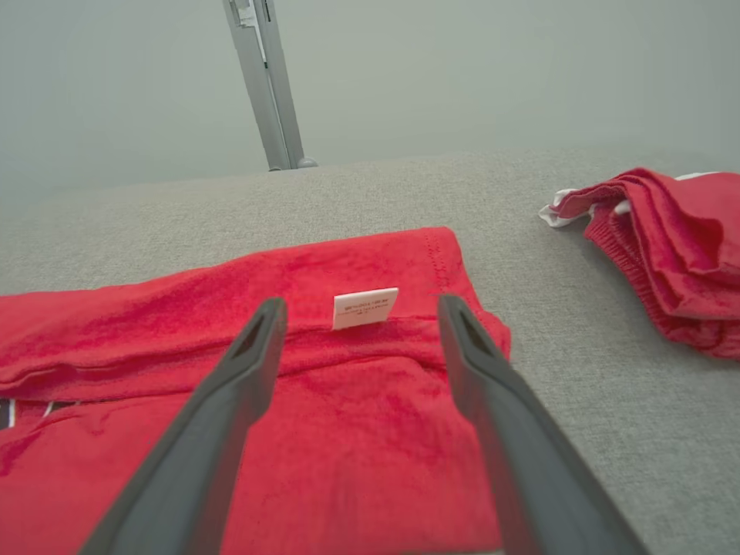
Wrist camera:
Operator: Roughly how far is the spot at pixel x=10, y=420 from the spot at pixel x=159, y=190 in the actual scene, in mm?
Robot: 273
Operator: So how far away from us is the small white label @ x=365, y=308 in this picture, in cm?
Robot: 18.3
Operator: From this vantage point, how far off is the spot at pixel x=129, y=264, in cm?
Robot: 27.6
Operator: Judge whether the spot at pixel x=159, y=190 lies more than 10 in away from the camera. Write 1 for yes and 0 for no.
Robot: 1
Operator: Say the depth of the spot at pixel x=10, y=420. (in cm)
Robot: 17.6
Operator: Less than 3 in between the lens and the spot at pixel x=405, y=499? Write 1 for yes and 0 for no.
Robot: 0
